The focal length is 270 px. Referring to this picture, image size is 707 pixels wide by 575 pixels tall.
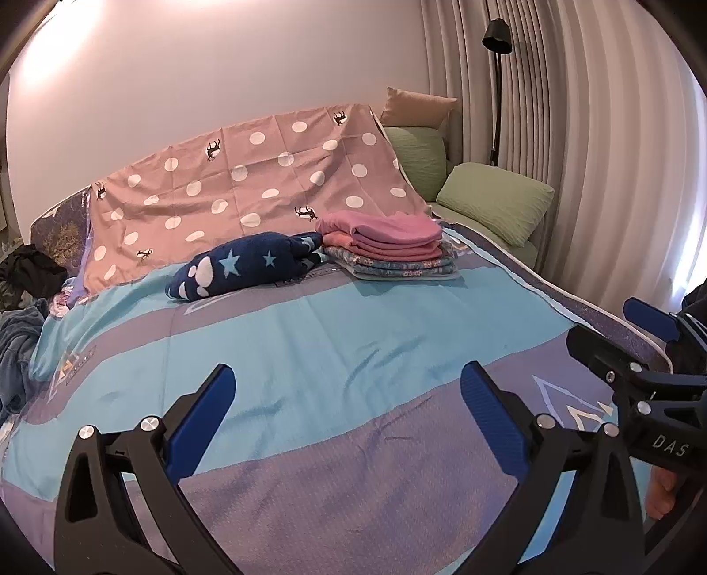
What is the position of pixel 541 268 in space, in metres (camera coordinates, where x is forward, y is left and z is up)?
(1.049, -0.900, 0.091)

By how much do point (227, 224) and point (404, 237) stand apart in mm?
618

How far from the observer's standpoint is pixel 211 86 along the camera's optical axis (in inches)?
34.77

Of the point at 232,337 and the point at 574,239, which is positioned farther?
the point at 574,239

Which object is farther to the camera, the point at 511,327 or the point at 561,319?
the point at 561,319

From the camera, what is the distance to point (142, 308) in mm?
530

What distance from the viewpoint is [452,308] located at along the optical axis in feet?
1.351

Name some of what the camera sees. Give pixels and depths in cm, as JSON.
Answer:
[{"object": "navy star-print garment", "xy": [248, 270], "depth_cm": 48.6}, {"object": "bedspread", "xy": [309, 336], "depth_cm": 36.1}]

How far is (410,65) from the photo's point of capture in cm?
116.6

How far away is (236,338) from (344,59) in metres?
1.434

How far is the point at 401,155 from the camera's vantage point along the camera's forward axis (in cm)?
116.0

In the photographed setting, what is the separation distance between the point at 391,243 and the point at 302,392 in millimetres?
292

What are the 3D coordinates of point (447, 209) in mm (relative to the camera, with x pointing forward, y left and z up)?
(1155, -446, 357)

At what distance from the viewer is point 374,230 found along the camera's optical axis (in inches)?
17.72

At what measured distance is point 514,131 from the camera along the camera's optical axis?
0.910 m

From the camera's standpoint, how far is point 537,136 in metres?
0.805

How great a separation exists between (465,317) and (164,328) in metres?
0.503

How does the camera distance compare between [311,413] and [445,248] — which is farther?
[445,248]
